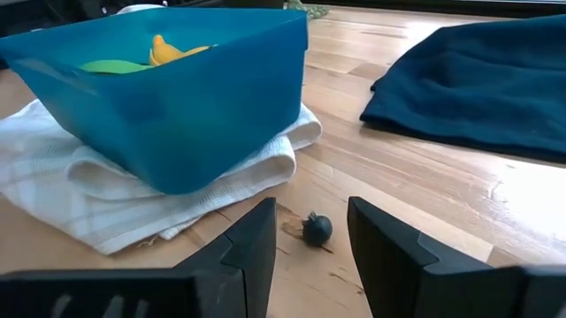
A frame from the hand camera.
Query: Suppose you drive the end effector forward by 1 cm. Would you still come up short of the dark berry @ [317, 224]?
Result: Yes
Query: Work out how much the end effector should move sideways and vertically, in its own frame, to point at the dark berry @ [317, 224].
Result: 0.3 cm to the right; 2.4 cm down
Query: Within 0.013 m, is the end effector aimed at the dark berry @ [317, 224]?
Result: No
